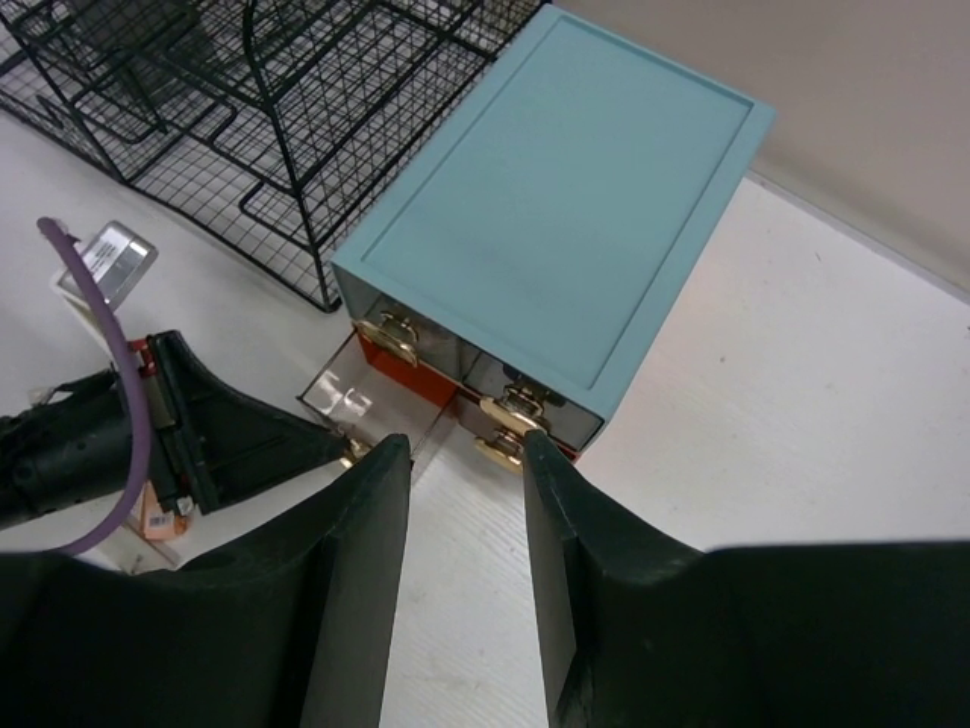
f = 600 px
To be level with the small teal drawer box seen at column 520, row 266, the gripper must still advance 0.16 m.
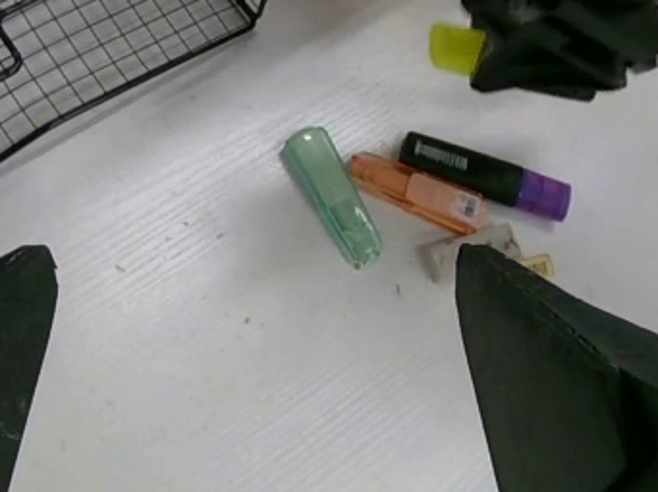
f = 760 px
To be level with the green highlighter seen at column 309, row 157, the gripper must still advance 0.20 m.
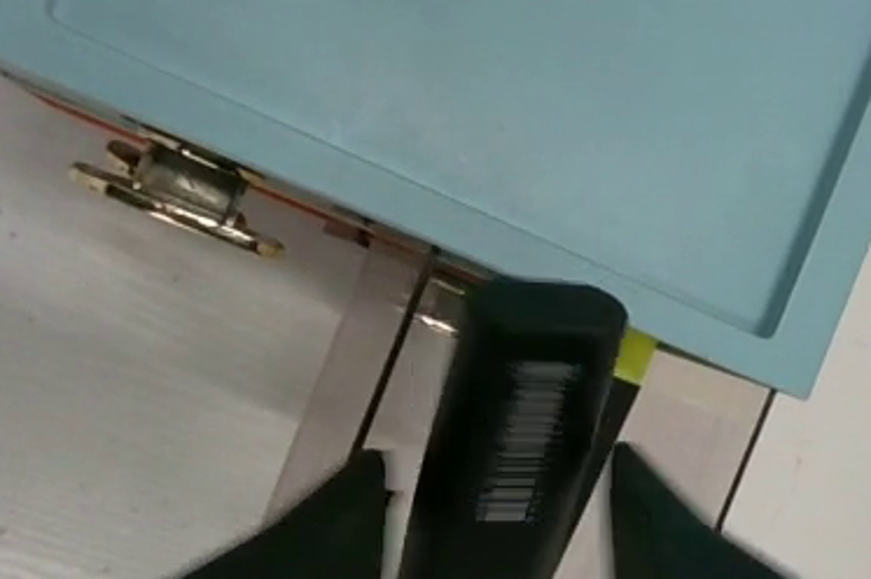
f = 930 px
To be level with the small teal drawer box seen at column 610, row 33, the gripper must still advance 0.06 m.
